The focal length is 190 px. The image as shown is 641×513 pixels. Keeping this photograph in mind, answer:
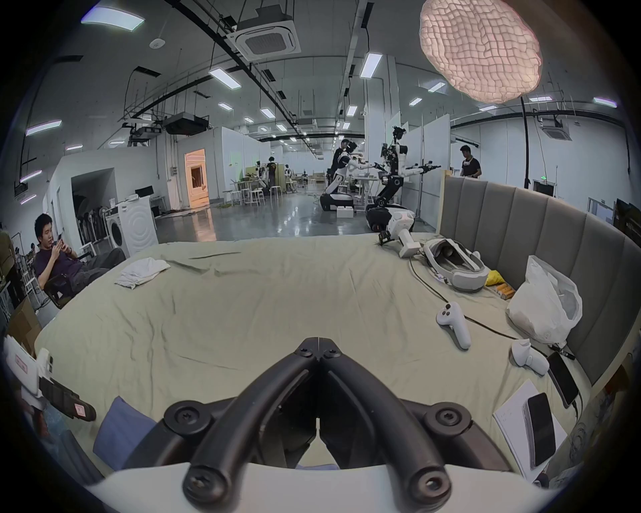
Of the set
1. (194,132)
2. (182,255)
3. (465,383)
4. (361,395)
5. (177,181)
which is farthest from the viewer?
(177,181)

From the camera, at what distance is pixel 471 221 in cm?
68.4

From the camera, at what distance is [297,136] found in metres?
5.84

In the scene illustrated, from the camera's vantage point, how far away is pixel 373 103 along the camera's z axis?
4.41 meters

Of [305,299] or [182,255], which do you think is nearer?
[305,299]

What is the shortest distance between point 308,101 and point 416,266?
7.62m

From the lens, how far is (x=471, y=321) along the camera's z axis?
1.217 feet

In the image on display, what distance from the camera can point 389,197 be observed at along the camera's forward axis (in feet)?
8.22

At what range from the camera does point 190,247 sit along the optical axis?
91.3 cm

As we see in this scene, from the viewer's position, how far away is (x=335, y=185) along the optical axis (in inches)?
153.32

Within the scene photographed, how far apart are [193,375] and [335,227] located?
2.73 meters

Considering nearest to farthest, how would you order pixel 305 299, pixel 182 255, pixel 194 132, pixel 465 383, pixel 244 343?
1. pixel 465 383
2. pixel 244 343
3. pixel 305 299
4. pixel 182 255
5. pixel 194 132

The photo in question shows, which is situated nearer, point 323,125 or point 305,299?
point 305,299

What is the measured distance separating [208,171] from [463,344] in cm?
783.8

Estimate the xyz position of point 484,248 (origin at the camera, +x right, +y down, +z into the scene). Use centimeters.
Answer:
(69.5, -3.5, 60.5)

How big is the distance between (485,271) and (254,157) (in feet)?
24.81

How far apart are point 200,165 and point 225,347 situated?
7907mm

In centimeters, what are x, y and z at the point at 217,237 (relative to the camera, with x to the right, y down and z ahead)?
(-162.6, -30.9, 270.3)

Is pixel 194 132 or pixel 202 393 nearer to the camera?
pixel 202 393

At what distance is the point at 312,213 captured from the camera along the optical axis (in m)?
3.88

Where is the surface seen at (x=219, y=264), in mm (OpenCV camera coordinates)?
(-410, 30, 700)

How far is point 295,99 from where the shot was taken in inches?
214.55

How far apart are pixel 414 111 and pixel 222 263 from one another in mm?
7740
